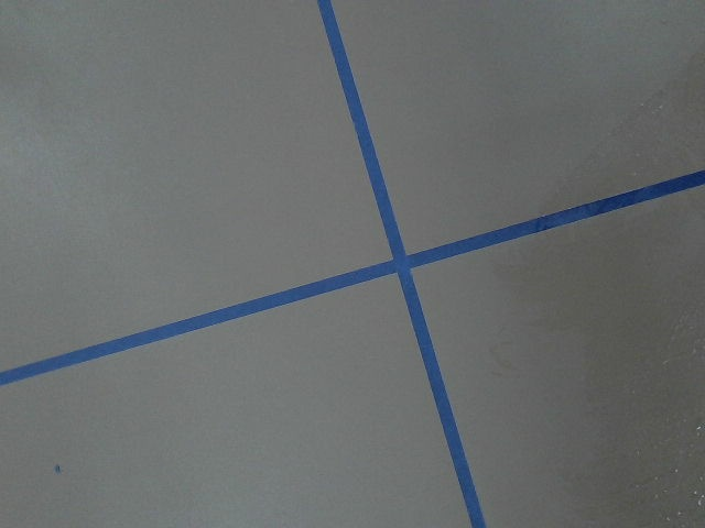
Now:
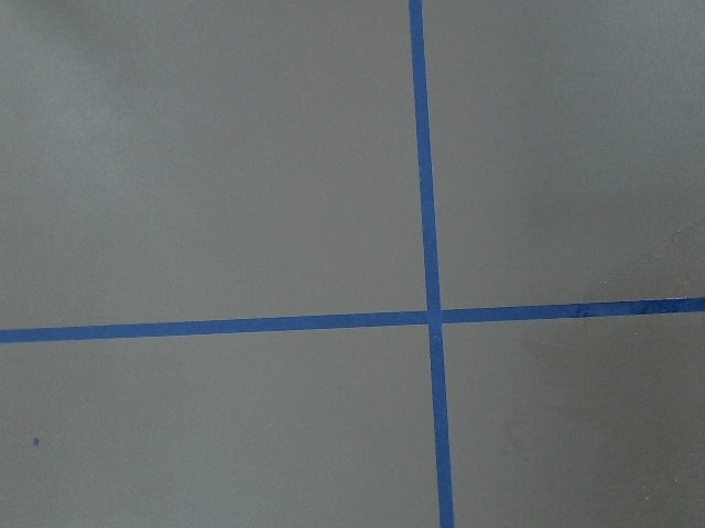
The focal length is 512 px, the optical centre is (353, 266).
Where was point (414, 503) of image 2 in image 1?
[422, 441]
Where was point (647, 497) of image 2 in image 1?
[639, 385]
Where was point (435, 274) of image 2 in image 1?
[393, 223]
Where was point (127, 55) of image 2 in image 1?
[43, 80]
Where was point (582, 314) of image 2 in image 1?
[541, 227]
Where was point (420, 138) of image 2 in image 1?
[348, 93]
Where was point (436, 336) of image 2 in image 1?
[407, 281]
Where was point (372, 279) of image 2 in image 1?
[335, 242]
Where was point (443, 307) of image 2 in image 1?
[408, 252]
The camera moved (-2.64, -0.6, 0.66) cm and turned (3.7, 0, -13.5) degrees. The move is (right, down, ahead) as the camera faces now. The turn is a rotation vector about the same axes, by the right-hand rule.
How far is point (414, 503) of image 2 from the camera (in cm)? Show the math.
Match in image 1: (422, 441)
Lens distortion: small
Corrected for the turn = (422, 441) rotated by (-3.7, 0, 13.5) degrees = (376, 490)
Shift in x = 376 - 414 = -38 px
Pixels from centre = 376 - 353 = 23 px
Depth = (focal length * move right - pixels from centre * move ahead) / shift = (512 * (-2.64) - 23 * 0.66) / (-38) = (-1351.68 - 15.18) / (-38) = -1366.86 / (-38) = 36.0 cm
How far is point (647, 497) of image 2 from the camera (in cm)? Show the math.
Match in image 1: (639, 385)
Lens distortion: small
Corrected for the turn = (639, 385) rotated by (-3.7, 0, 13.5) degrees = (605, 486)
Shift in x = 605 - 647 = -42 px
Pixels from centre = 605 - 353 = 252 px
Depth = (focal length * move right - pixels from centre * move ahead) / shift = (512 * (-2.64) - 252 * 0.66) / (-42) = (-1351.68 - 166.32) / (-42) = -1518 / (-42) = 36.1 cm
